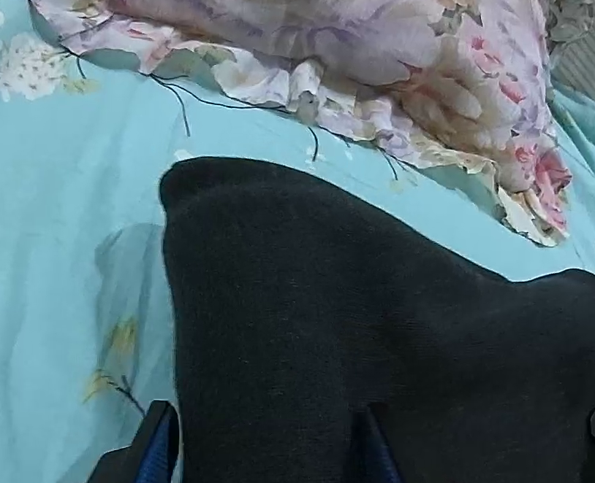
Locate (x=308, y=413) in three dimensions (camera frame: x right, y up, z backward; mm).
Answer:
(3, -40, -100)

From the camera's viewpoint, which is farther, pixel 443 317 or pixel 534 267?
pixel 534 267

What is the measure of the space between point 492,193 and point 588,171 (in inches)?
7.54

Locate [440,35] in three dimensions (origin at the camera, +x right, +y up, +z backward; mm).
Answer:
(103, 150, -289)

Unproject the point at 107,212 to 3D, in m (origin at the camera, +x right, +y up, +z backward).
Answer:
(-0.080, 0.014, -0.179)

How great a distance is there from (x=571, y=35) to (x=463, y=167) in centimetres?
26.3

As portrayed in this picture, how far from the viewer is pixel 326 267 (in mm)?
126

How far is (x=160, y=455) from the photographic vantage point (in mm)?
88

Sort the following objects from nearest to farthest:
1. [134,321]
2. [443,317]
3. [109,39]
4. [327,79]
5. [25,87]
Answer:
[443,317] < [134,321] < [25,87] < [109,39] < [327,79]

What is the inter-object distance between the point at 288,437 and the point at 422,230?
194mm

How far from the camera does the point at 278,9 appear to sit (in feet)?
0.883

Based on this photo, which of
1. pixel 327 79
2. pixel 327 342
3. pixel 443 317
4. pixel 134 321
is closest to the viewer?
pixel 327 342

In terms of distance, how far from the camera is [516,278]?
28.8 cm

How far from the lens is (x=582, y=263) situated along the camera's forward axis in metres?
0.362

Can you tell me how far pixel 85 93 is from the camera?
21.0 centimetres

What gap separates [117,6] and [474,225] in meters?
0.278

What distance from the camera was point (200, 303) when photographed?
0.116 m

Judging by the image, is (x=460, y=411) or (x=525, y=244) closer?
(x=460, y=411)

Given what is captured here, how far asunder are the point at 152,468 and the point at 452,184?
28.1cm

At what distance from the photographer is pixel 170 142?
0.714 ft

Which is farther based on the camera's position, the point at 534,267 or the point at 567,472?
the point at 534,267

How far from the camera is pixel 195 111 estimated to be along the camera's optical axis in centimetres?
23.8

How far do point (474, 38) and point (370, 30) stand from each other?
8.9cm
